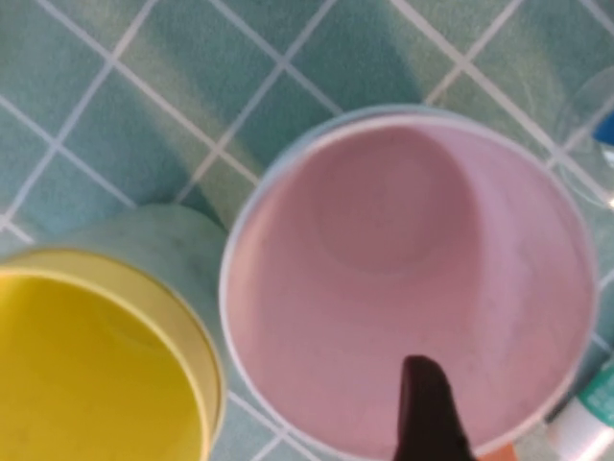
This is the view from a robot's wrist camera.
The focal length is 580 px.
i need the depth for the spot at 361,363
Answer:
~16.6 cm
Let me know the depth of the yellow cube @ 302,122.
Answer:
not found
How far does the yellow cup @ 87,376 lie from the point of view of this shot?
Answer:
~19.7 cm
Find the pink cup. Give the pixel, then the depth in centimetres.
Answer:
384,289, 20.1 cm
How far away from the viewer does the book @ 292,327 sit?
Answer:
no book in view
